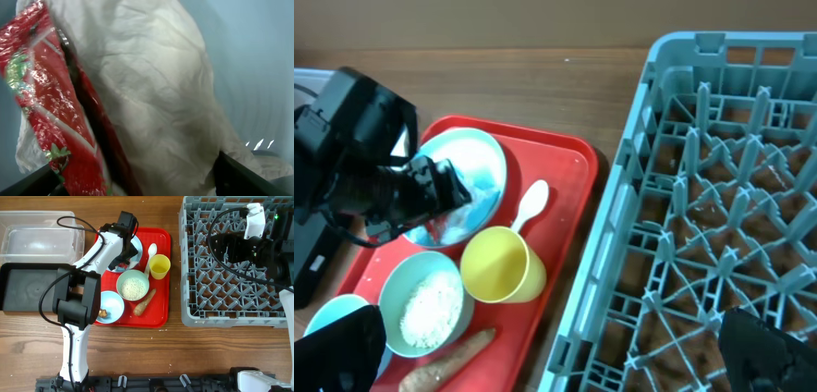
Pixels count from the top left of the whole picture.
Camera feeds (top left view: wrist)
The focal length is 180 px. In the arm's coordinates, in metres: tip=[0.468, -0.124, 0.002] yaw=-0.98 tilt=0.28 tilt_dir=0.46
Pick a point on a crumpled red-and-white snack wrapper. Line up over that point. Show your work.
Crumpled red-and-white snack wrapper: at (36, 103)
Spot straight below the gripper: (143, 161)
Gap right in the picture ≈ -0.041 m
Gap up in the picture ≈ 0.036 m
Picture right, in the arm's axes = (cos(yaw), sin(yaw)) = (cos(-0.98), sin(-0.98)) = (0.557, -0.830)
Picture up, in the arm's axes = (-sin(yaw), cos(yaw)) = (0.830, 0.557)
Move = gap right × picture right + gap up × picture up = -0.041 × (0.557, -0.830) + 0.036 × (0.830, 0.557) = (0.007, 0.054) m
New position = tip + move = (0.468, -0.124) + (0.007, 0.054) = (0.475, -0.070) m
Length of the move = √(0.007² + 0.054²) = 0.054 m
Lined up already (within 0.02 m)? 0.054 ≥ 0.02, so no
